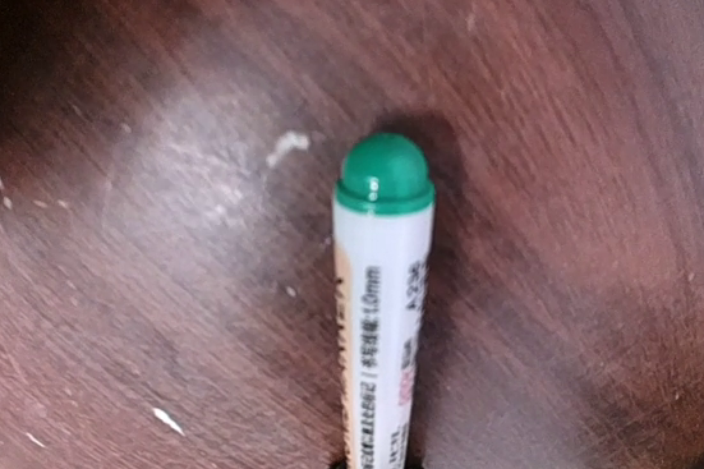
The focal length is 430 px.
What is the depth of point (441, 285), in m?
0.07
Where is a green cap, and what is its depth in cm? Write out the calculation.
Location: (383, 179)
Edge pixels: (341, 174), (427, 174)
Span in the image = 427 - 341 = 86 px
True span ≈ 1.0 cm
Depth = focal length * true span / span in the image = 430 * 1.0 / 86 = 5.0 cm
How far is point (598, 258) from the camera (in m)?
0.06
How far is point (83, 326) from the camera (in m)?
0.07
